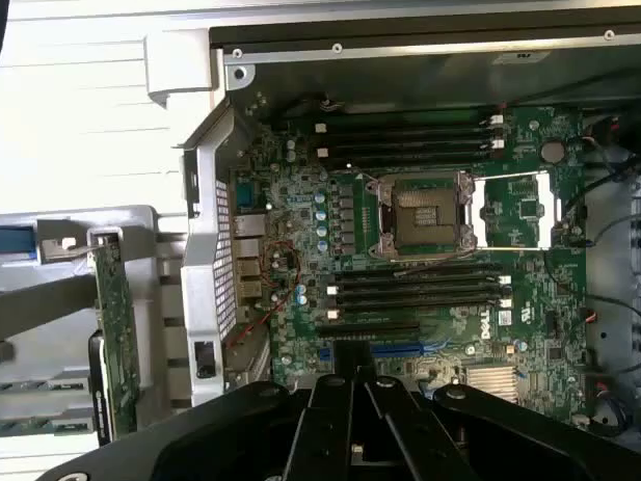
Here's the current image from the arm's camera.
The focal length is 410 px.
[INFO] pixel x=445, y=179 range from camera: 354 mm.
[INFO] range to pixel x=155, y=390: 373 mm.
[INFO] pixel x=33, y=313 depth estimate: 295 mm.
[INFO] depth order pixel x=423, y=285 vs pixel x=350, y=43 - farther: Pixel x=423, y=285.
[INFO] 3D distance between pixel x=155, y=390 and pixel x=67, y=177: 214 mm.
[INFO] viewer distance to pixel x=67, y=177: 376 mm.
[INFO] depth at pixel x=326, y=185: 354 mm.
